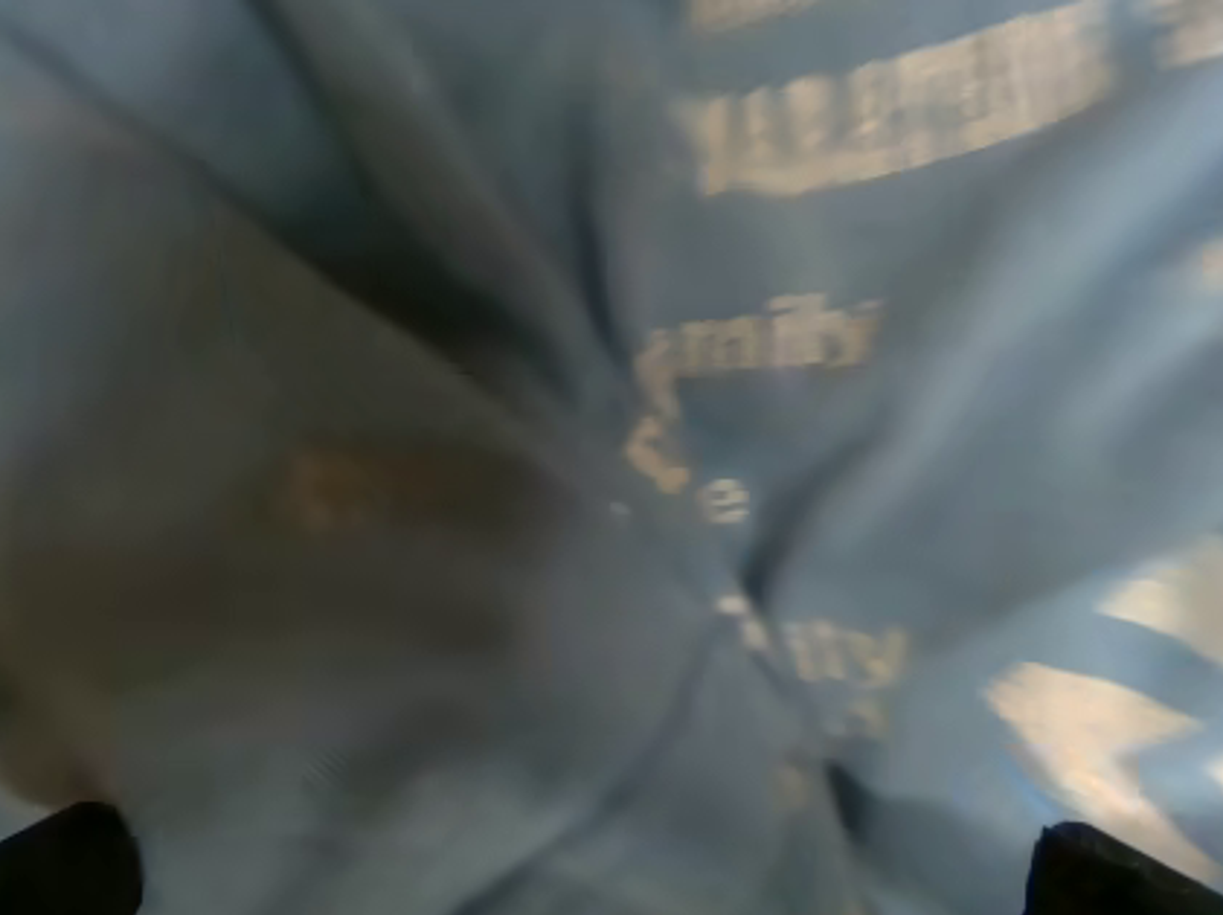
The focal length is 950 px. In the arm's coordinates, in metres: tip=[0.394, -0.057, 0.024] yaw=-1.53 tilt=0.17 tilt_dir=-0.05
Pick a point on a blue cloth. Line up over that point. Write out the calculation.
Blue cloth: at (527, 495)
Spot straight below the gripper: (574, 733)
Error right in the image ≈ -0.007 m
Error up in the image ≈ 0.031 m
Image right, in the arm's axes = (cos(yaw), sin(yaw)) = (cos(-1.53), sin(-1.53)) = (0.041, -0.999)
Image up, in the arm's axes = (-sin(yaw), cos(yaw)) = (0.999, 0.041)
Move = error right * image right + error up * image up = -0.007 * (0.041, -0.999) + 0.031 * (0.999, 0.041) = (0.031, 0.008) m
Target = tip + move = (0.394, -0.057) + (0.031, 0.008) = (0.425, -0.049) m
Distance to move = sqrt(0.031^2 + 0.008^2) = 0.032 m
Lined up before the move (within 0.02 m)? 0.032 >= 0.02, so no
